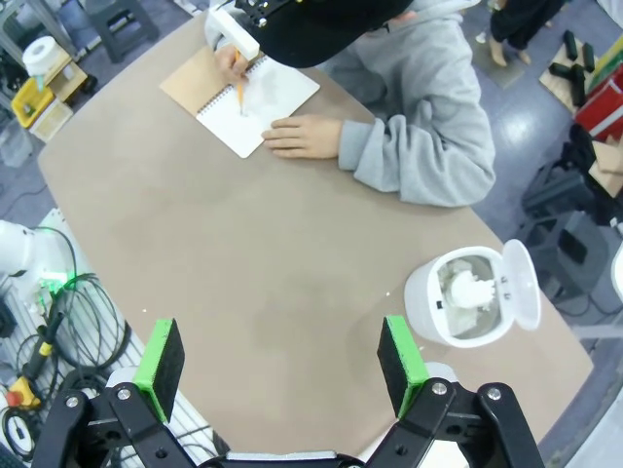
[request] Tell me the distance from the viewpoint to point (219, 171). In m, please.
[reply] About 0.624 m
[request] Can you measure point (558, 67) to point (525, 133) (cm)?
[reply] About 63.3 cm
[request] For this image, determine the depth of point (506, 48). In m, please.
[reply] About 1.744 m
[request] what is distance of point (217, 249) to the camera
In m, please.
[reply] About 0.596 m
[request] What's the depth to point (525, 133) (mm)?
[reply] About 1626 mm
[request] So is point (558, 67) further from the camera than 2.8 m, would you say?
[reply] No
